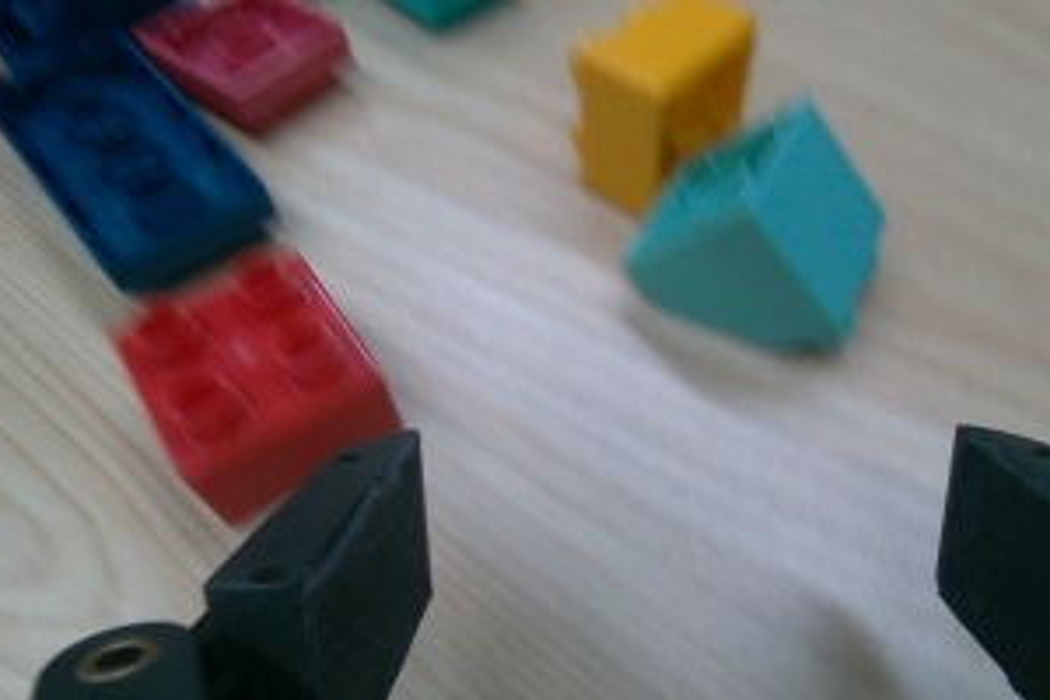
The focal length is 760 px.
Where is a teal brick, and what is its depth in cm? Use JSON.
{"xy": [764, 225], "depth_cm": 11.9}
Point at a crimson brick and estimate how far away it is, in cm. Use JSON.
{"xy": [246, 54], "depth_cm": 16.7}
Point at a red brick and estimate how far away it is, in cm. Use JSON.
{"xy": [253, 397], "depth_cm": 11.3}
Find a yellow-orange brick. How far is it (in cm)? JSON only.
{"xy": [666, 96], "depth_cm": 13.1}
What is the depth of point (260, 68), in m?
0.164
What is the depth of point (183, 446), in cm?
10.9
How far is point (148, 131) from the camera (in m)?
0.152
